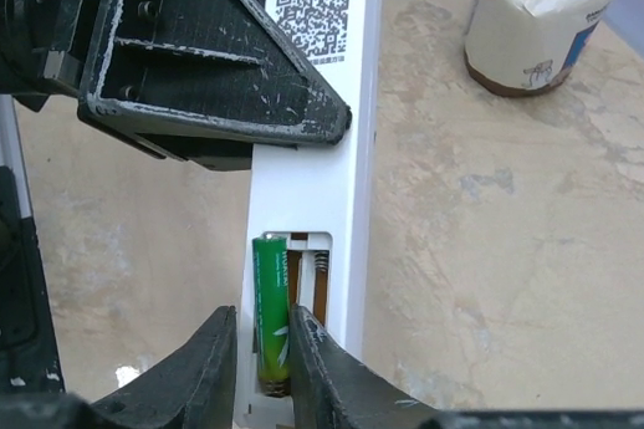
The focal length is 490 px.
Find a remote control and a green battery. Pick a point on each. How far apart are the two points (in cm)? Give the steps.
Remote control: at (338, 151), depth ~ 14.3 cm
Green battery: at (272, 306), depth ~ 14.1 cm
Offset in the image plane ~ 4.9 cm
Depth offset = 14.3 - 14.1 = 0.2 cm
Distance = sqrt(offset in the image plane**2 + depth offset**2) = sqrt(4.9**2 + 0.2**2) = 4.9 cm
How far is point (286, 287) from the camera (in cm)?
14.4
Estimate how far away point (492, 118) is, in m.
0.525
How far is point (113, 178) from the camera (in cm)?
50.5
